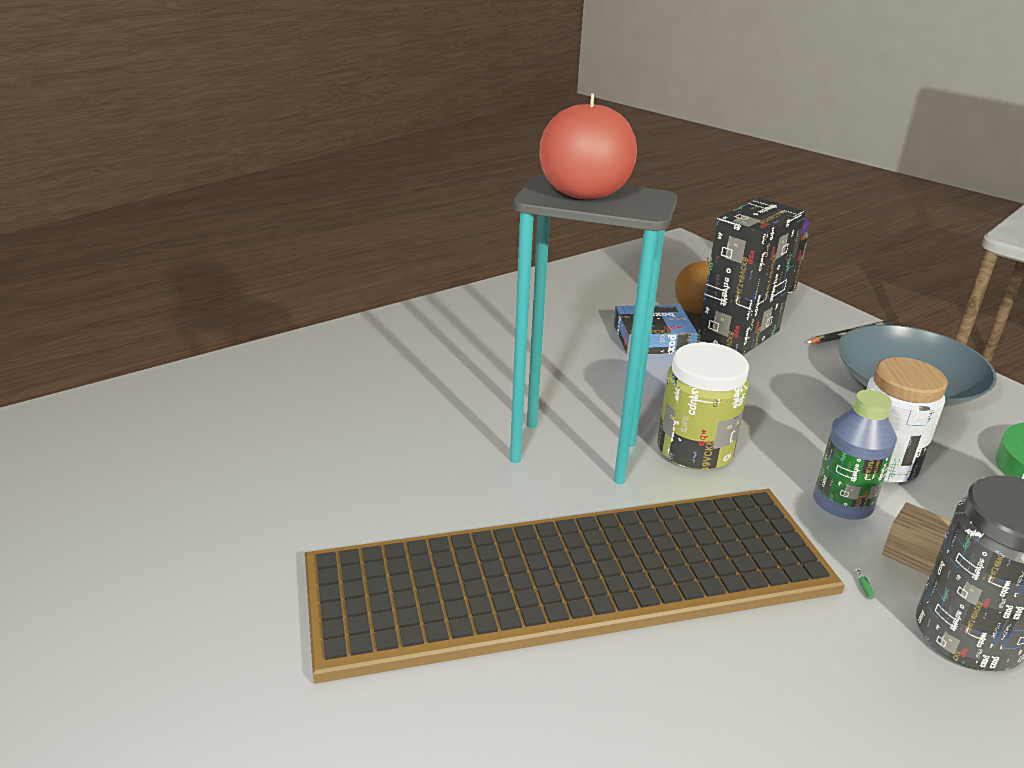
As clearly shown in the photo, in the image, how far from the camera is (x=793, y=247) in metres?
1.059

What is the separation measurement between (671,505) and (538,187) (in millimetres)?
311

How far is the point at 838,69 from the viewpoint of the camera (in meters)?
3.823

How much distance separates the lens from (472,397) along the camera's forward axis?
971 mm

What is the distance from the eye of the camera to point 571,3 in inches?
177.71

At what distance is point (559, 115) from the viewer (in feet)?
2.336

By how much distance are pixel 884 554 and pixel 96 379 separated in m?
1.945

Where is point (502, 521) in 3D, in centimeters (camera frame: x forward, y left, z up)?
(79.6, 0.9, -12.6)

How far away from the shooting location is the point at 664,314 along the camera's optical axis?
1.100 metres

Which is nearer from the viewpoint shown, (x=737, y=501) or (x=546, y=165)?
(x=546, y=165)

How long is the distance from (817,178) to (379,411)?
324.1cm

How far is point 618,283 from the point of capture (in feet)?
4.064

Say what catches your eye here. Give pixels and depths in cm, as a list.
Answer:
- box [750, 274]: 101.6 cm
- jar [910, 411]: 81.5 cm

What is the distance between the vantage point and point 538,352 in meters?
0.876

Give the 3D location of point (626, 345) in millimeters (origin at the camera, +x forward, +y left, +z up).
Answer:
(1066, -140, 47)

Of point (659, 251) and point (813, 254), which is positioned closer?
point (659, 251)

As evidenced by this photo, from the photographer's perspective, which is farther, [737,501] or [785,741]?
[737,501]

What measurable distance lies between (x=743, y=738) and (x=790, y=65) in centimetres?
391.4
